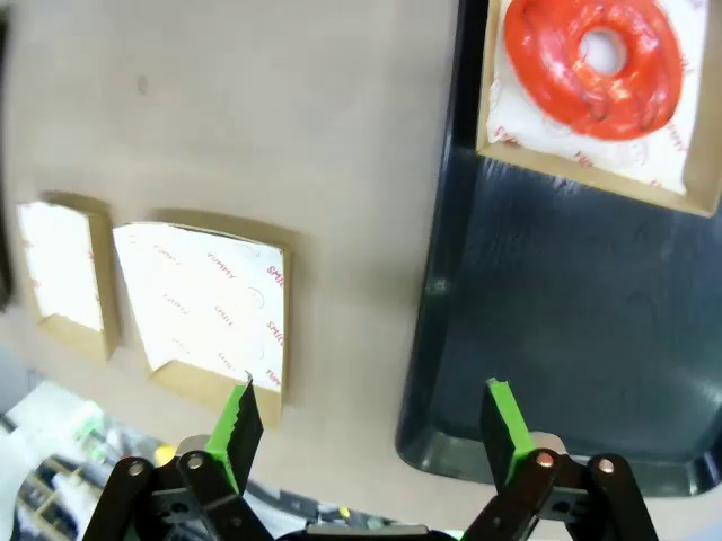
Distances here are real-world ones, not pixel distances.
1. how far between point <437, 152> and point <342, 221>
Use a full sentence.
In the real scene, point <437, 152> and point <342, 221> are separated by 7 centimeters, point to point.
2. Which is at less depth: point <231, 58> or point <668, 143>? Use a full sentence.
Of point <231, 58> and point <668, 143>, the shallower in depth is point <668, 143>.
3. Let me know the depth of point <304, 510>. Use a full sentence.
Relative to the camera, point <304, 510> sits at a depth of 59 centimeters.
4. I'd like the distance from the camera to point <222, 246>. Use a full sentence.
The range from the camera to point <222, 246> is 26 centimeters.
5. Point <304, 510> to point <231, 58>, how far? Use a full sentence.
The actual distance between point <304, 510> and point <231, 58> is close to 63 centimeters.
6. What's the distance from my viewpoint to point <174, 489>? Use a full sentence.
In this image, the depth of point <174, 489> is roughly 8 centimeters.
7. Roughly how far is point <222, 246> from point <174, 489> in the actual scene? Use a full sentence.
A straight line from point <222, 246> to point <174, 489> would be 20 centimeters long.
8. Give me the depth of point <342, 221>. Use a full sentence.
The camera sees point <342, 221> at a depth of 25 centimeters.
